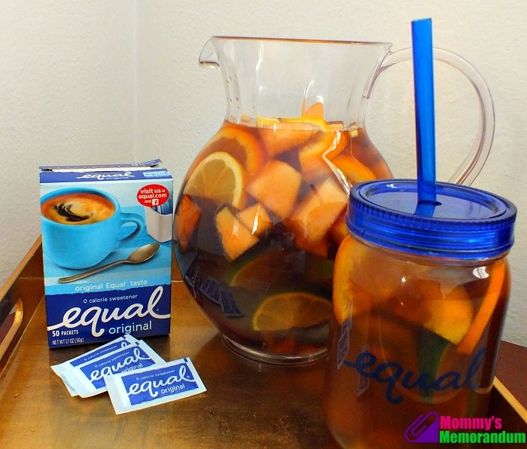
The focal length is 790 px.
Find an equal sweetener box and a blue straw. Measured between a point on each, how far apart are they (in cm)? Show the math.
Equal sweetener box: at (106, 251), depth ≈ 52.0 cm
Blue straw: at (424, 114), depth ≈ 44.6 cm
Difference across the image ≈ 21.0 cm
Depth difference = 52.0 - 44.6 = 7.4 cm
Total distance = √(difference across the image² + depth difference²) = √(21.0² + 7.4²) = 22.3 cm
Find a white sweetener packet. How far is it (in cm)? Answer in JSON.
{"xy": [109, 366], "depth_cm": 51.0}
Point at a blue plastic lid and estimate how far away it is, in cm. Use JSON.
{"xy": [434, 230], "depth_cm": 39.4}
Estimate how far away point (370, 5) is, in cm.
59.5
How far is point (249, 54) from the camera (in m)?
0.497
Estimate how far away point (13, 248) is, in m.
0.630
